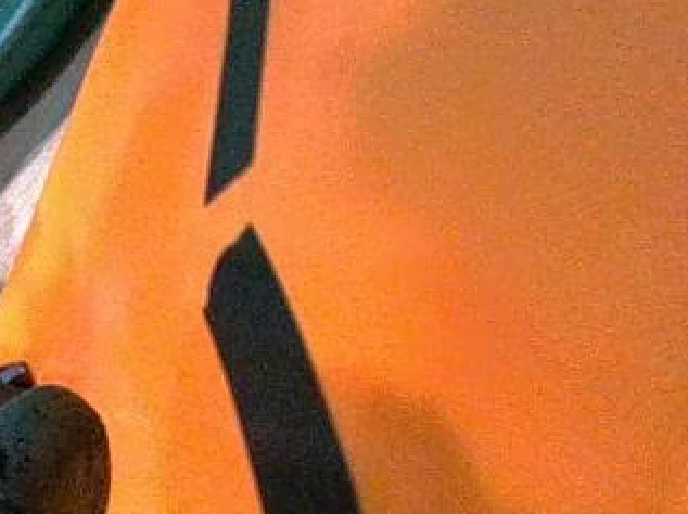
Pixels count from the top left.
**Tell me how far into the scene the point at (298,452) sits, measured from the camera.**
It's roughly 0.127 m from the lens.

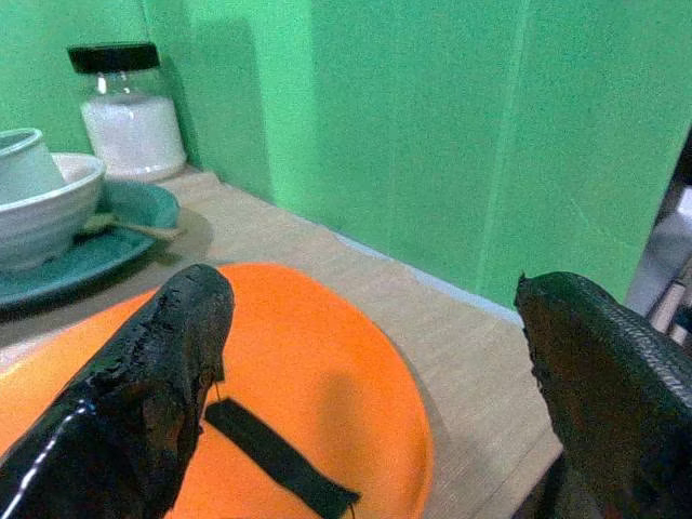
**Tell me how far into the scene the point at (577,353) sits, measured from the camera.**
It's roughly 0.077 m from the lens.

